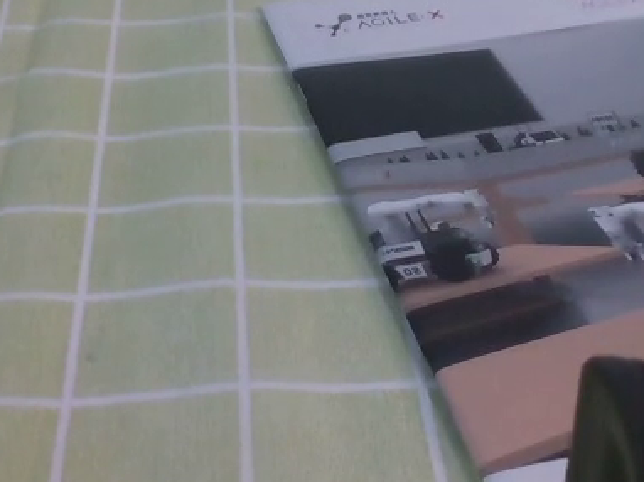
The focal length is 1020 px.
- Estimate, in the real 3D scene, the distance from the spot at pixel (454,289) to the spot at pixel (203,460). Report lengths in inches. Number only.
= 3.6
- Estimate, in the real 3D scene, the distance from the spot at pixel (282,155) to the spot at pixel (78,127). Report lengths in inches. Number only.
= 3.0
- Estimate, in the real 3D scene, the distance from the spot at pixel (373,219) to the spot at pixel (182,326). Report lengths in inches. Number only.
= 2.8
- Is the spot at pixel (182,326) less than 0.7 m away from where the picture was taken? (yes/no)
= Yes
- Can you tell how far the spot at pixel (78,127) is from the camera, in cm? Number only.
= 36.2
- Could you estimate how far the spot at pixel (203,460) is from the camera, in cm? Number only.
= 25.8
